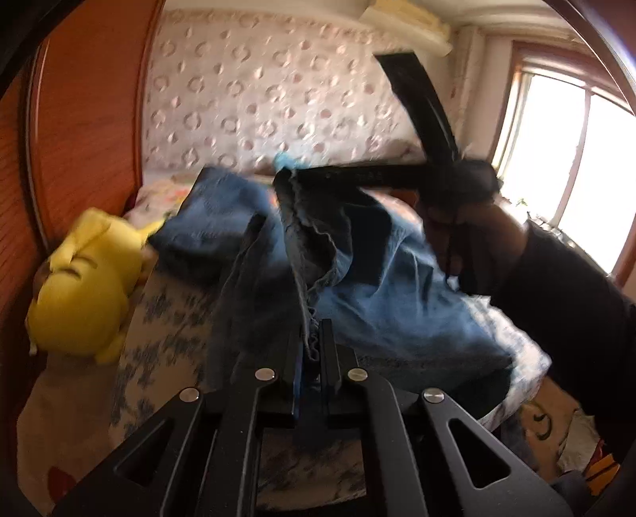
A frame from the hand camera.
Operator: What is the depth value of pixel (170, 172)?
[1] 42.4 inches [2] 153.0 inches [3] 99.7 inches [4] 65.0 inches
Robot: [4] 65.0 inches
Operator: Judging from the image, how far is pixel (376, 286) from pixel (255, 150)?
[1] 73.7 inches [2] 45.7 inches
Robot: [1] 73.7 inches
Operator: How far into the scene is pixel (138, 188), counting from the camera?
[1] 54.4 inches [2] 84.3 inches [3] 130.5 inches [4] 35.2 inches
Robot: [4] 35.2 inches
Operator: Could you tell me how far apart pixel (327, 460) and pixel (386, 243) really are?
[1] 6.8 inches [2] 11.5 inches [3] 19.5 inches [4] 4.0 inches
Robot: [1] 6.8 inches
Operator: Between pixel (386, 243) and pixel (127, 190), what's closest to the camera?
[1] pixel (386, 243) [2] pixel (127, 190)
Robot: [1] pixel (386, 243)
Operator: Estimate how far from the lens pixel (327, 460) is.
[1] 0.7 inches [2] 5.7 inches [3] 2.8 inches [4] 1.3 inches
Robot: [2] 5.7 inches
